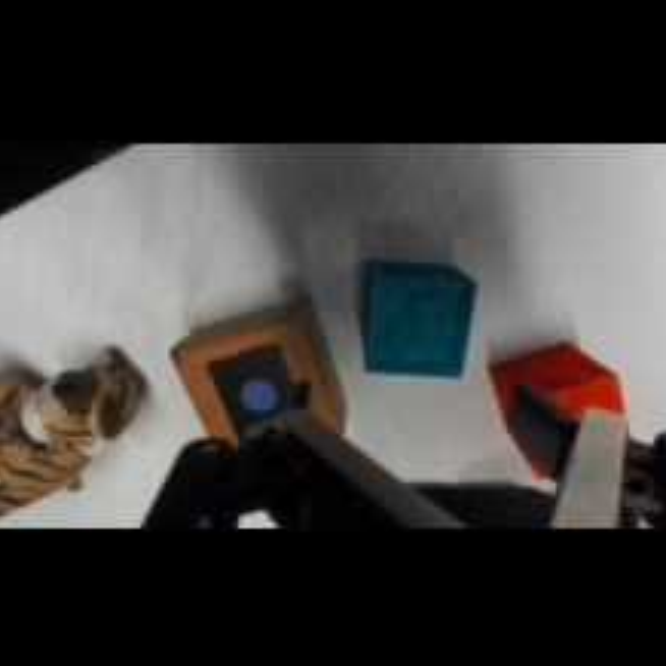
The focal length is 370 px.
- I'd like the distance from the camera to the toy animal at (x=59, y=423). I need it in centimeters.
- About 22.4 centimeters.
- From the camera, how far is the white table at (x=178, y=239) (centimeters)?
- About 23.9 centimeters.
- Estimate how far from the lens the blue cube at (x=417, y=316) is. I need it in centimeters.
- About 19.4 centimeters.
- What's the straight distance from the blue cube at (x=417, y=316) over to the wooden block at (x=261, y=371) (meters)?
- About 0.098 meters.
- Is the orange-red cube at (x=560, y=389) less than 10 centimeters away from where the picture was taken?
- Nope.
